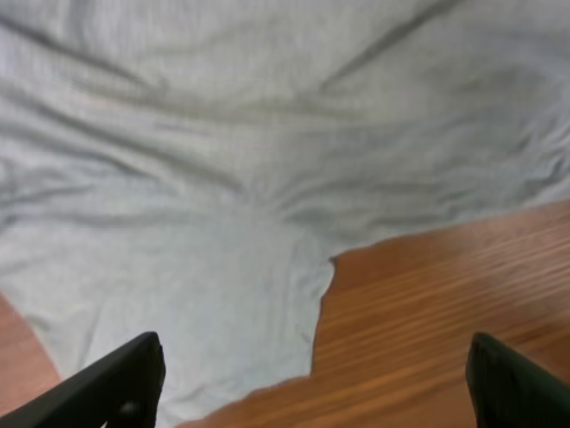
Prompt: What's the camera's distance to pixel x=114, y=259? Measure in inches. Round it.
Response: 10 inches

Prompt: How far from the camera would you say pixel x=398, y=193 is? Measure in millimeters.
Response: 263 millimeters

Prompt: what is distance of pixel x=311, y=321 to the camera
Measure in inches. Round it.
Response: 11 inches

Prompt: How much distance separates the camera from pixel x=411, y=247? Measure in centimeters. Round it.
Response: 28 centimeters

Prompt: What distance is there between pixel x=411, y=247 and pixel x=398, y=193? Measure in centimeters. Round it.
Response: 5 centimeters

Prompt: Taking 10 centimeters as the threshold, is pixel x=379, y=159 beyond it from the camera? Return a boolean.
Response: True

